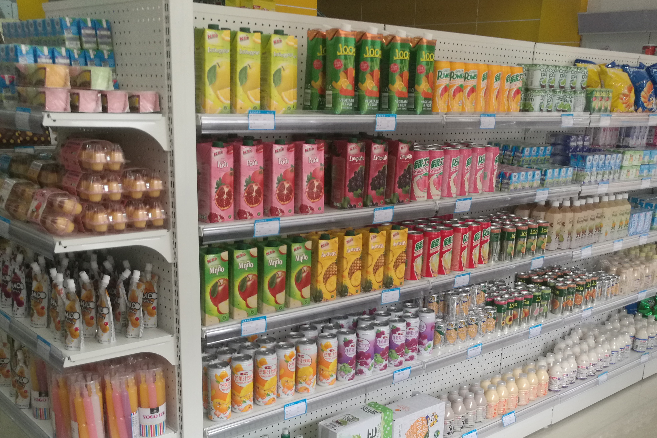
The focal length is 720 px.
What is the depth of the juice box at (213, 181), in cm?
190.3
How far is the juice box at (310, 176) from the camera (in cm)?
211.8
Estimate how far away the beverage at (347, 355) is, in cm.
241.5
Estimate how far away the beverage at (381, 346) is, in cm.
247.4
